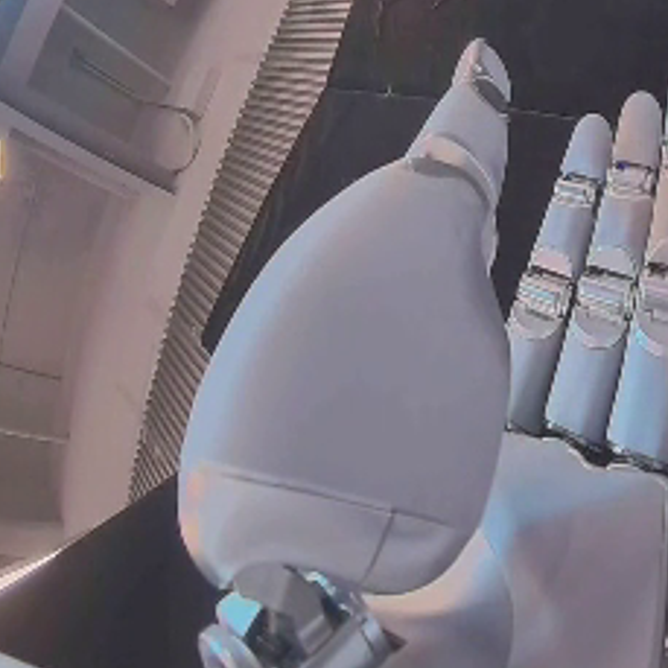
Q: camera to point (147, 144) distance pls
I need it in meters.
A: approximately 1.96 meters
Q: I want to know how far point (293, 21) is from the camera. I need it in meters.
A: approximately 1.45 meters
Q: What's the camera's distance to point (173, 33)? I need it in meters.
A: approximately 1.87 meters
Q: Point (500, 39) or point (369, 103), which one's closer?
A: point (500, 39)
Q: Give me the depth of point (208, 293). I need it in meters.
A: approximately 1.52 meters
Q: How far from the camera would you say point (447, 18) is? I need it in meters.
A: approximately 0.83 meters
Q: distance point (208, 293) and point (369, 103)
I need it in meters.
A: approximately 0.86 meters
